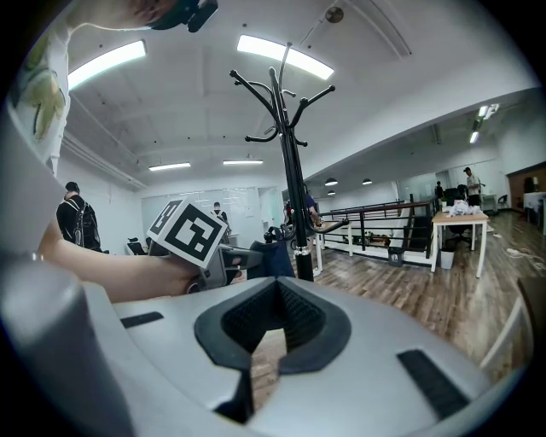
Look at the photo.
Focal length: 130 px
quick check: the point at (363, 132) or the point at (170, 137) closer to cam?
point at (363, 132)
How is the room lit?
By bright ceiling strip lights
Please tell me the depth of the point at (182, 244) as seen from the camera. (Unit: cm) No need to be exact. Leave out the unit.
12
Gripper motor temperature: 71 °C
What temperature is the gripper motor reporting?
71 °C
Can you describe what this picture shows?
A wide fisheye view from a gripper shows a large white-walled room with a wood-look floor, a black coat stand, a table, railings and several people.
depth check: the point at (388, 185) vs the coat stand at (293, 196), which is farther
point at (388, 185)
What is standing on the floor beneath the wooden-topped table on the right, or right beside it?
A small bin is on the floor next to the table's legs.
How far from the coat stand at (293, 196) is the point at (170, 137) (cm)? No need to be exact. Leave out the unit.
430
